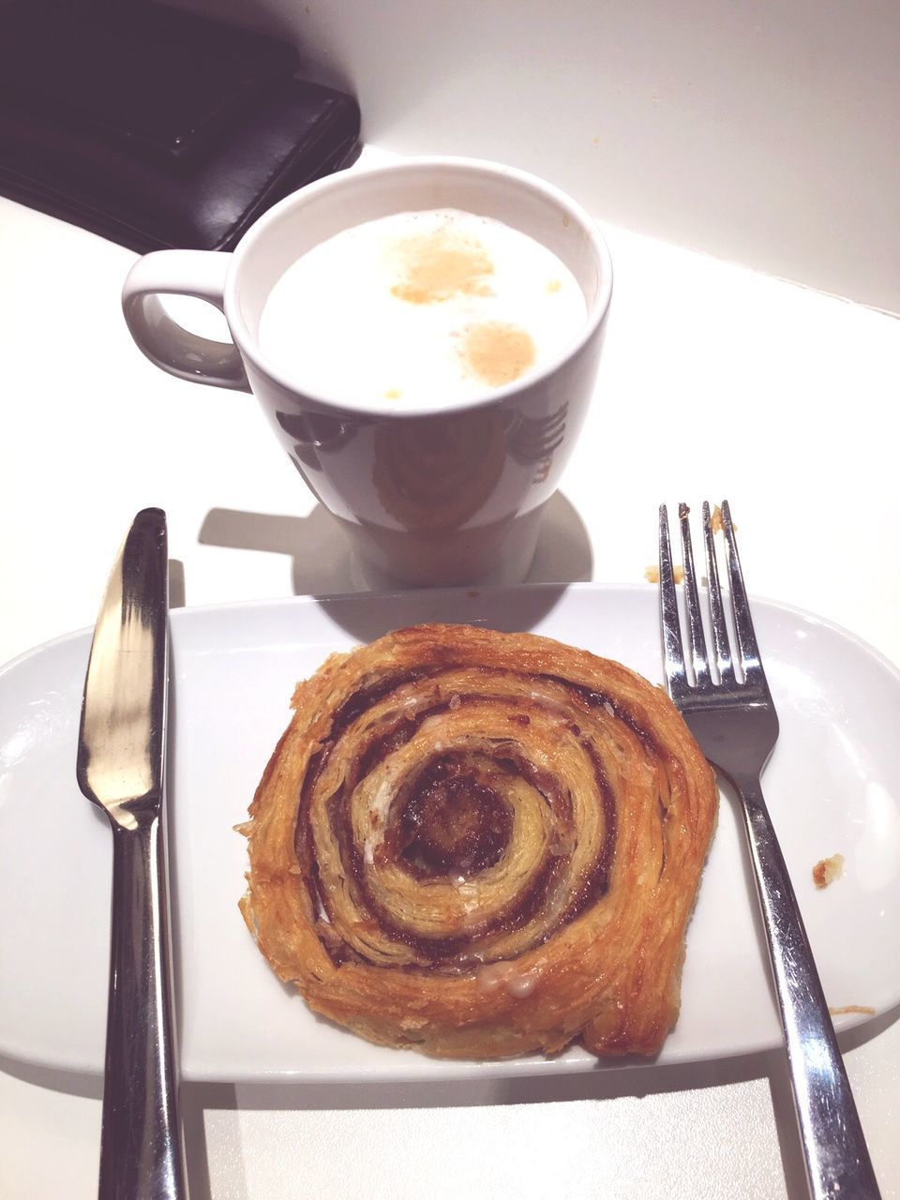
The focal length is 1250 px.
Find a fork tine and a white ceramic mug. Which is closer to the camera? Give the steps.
Fork tine: at (668, 612), depth ≈ 31.5 cm
White ceramic mug: at (399, 450), depth ≈ 27.3 cm
Compare the depths: 27.3 < 31.5
Closer to the camera: white ceramic mug
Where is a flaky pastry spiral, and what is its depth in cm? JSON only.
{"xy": [483, 845], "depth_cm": 27.8}
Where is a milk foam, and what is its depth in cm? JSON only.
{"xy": [420, 309], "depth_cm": 30.5}
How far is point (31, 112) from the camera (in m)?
0.436
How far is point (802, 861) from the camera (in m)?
0.282
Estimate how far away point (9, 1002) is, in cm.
27.1
